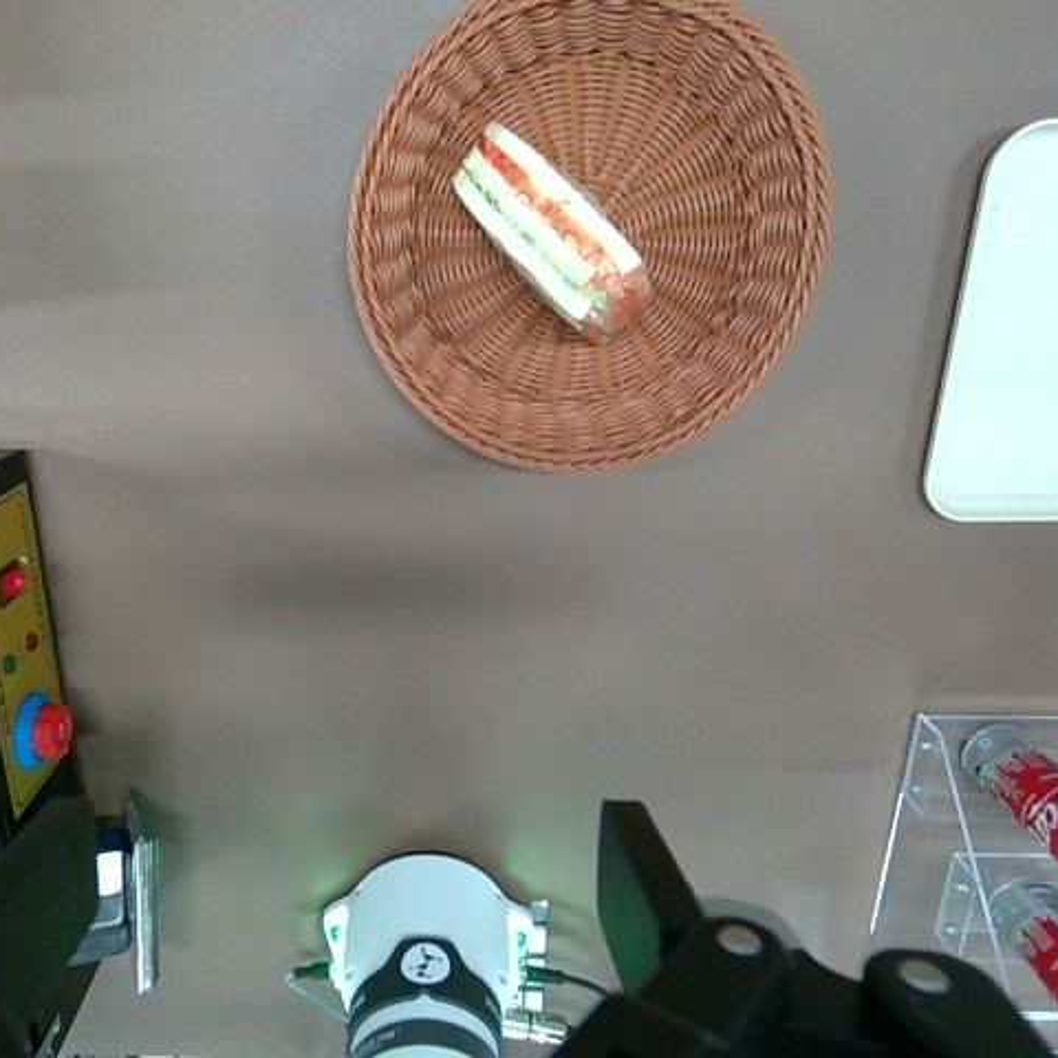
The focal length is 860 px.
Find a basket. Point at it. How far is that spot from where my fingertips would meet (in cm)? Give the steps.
Where the fingertips would meet: pixel (354, 814), depth ≈ 16.3 cm
Basket: pixel (668, 104), depth ≈ 53.2 cm
Forward = object depth − fingertip depth = 53.2 − 16.3 = 36.9 cm
Right of the fingertips ≈ 16.9 cm
Down from the fingertips ≈ -32.5 cm
Straight-line distance = √(forward² + right² + down²) = √(36.9² + 16.9² + (-32.5)²) = 52.0 cm
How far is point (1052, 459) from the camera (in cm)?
60.8
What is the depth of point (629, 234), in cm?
55.2
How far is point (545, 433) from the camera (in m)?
0.585
